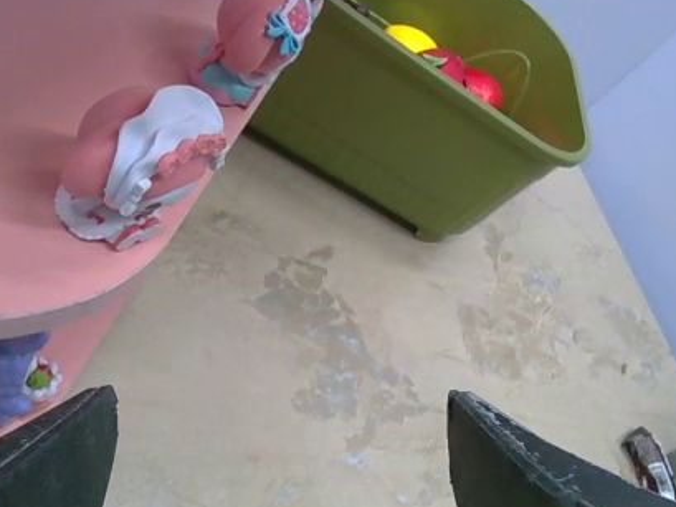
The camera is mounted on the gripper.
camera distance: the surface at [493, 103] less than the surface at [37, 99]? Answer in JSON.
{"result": false}
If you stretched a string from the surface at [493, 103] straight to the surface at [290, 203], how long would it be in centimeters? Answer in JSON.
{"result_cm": 29.1}
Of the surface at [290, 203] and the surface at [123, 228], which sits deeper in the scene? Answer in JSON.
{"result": "surface at [290, 203]"}
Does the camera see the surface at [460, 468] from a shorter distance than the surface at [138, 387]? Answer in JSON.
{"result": true}
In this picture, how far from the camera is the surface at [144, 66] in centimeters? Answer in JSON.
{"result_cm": 28.7}
